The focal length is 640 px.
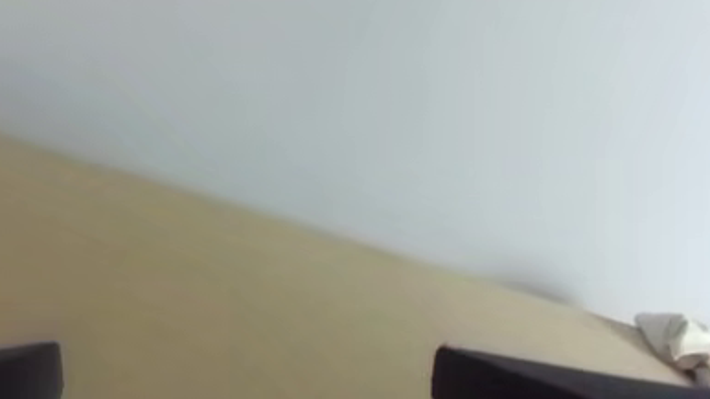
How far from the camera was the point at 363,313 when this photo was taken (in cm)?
49.4

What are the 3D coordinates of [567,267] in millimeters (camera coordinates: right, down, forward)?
(331, 103, 940)

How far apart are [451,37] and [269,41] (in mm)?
215

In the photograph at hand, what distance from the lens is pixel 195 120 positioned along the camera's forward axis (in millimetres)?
656

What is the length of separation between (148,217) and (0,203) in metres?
0.12

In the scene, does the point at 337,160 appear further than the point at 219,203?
Yes

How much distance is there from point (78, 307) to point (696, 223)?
40.54 inches

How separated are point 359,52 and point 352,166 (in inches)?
5.34

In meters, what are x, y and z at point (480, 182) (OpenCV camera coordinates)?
(0.165, -0.021, 0.816)

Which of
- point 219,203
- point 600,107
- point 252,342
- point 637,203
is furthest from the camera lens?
point 637,203

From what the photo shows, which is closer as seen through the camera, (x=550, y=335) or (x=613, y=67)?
(x=550, y=335)

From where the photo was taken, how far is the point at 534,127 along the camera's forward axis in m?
0.81

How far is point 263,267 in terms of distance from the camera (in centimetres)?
48.8

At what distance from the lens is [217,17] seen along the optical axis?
0.62 meters

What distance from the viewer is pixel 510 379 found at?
8.7cm

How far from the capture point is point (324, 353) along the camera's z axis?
1.339ft

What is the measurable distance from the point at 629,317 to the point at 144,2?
93.6 cm

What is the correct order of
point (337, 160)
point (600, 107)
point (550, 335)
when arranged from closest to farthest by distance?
point (550, 335) → point (337, 160) → point (600, 107)

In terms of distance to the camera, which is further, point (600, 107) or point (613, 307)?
point (613, 307)

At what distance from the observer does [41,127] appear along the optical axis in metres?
0.60

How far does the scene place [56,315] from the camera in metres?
0.31

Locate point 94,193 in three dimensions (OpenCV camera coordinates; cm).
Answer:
(-20.1, -0.4, 46.3)

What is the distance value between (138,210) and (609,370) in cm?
50.3
